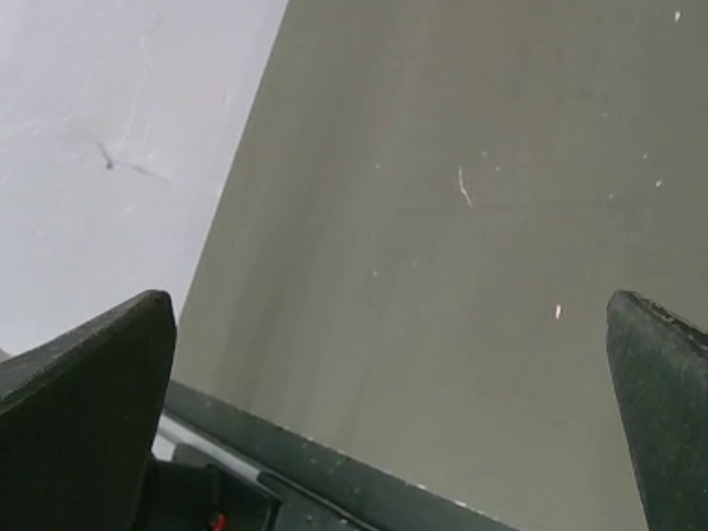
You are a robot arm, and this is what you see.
[INFO] point [247, 443] observed depth: 0.644 m
[INFO] point [607, 104] range from camera: 0.423 m
[INFO] point [507, 80] distance from lens: 0.508 m
[INFO] distance from camera to point [358, 94]: 0.683 m
[INFO] point [487, 246] camera depth: 0.472 m
[INFO] distance from camera to point [233, 146]: 0.972 m
